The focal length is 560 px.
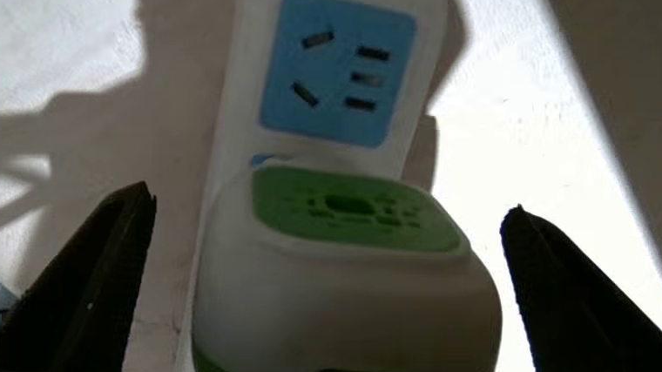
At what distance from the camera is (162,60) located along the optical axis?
6.90 inches

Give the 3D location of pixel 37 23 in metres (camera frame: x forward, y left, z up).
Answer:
(0.165, 0.087, 0.048)

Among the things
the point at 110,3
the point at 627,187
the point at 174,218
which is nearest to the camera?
the point at 110,3

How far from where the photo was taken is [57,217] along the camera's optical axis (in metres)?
0.189

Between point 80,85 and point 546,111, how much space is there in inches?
6.12

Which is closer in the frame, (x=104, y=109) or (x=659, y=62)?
(x=104, y=109)

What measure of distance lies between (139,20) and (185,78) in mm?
21

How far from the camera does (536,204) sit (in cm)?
21.8

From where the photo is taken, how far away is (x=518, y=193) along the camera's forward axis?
215 millimetres

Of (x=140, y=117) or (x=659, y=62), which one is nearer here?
(x=140, y=117)

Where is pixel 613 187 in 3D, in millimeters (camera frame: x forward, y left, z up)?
(222, -105, -1)

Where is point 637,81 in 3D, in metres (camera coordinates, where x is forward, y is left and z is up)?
(0.208, -0.105, 0.035)

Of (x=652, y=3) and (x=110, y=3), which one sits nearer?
(x=110, y=3)

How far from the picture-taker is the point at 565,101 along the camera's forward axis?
0.674ft

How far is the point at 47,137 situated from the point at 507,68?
153 millimetres

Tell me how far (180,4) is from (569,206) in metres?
0.156

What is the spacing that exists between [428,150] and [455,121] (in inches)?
0.51

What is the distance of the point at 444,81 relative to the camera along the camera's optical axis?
7.66 inches

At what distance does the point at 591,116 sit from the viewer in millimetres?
210

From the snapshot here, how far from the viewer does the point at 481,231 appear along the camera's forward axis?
0.714 ft

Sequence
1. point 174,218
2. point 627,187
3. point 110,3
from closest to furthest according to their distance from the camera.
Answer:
point 110,3, point 174,218, point 627,187

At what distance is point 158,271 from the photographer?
204 millimetres
